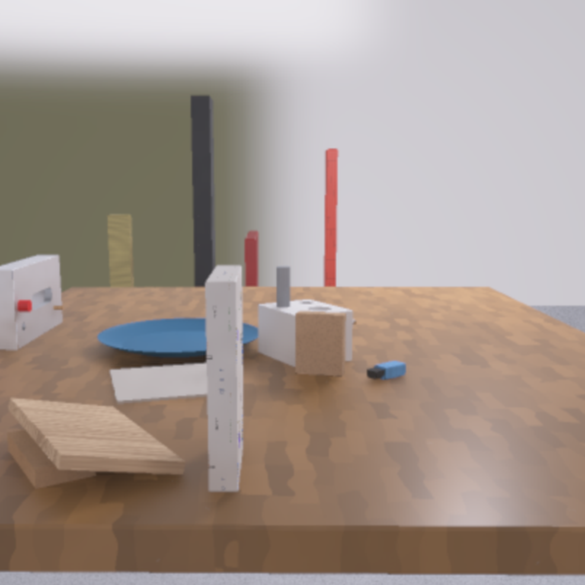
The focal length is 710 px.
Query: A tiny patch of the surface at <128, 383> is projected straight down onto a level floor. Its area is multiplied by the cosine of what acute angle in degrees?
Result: approximately 0 degrees
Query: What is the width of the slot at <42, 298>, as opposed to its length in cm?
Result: approximately 2 centimeters
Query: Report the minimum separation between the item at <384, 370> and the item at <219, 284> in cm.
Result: approximately 21 centimeters
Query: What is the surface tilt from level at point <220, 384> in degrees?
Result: approximately 90 degrees
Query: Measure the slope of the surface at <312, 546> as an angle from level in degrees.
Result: approximately 90 degrees
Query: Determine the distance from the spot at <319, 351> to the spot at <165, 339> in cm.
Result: approximately 23 centimeters
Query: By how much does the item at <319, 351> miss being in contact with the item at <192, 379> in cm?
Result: approximately 7 centimeters
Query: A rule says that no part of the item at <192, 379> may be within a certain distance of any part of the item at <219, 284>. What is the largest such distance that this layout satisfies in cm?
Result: approximately 12 centimeters
